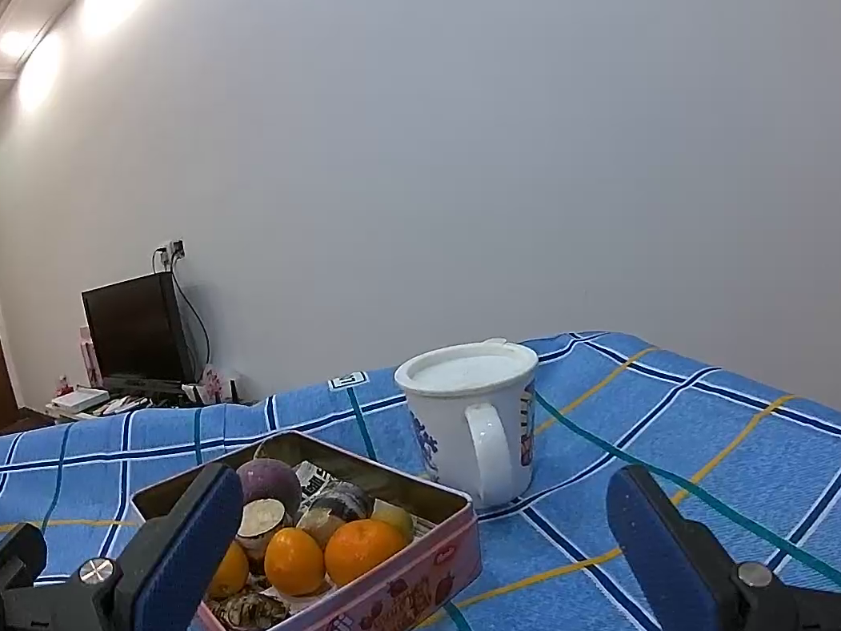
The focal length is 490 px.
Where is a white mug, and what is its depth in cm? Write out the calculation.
Location: (467, 396)
Edge pixels: (420, 444), (533, 403)
Size in pixels = sqrt((533 - 420)^2 + (444 - 403)^2) = 120 px
True size ≈ 8.0 cm
Distance from the camera = focal length * true size / size in pixels = 490 * 8.0 / 120 = 32.7 cm
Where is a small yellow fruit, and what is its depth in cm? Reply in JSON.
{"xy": [232, 573], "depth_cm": 24.6}
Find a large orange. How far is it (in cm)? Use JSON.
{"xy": [361, 544], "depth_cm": 24.6}
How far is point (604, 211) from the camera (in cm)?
108.6
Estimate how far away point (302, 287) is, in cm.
154.9
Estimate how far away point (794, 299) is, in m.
0.903
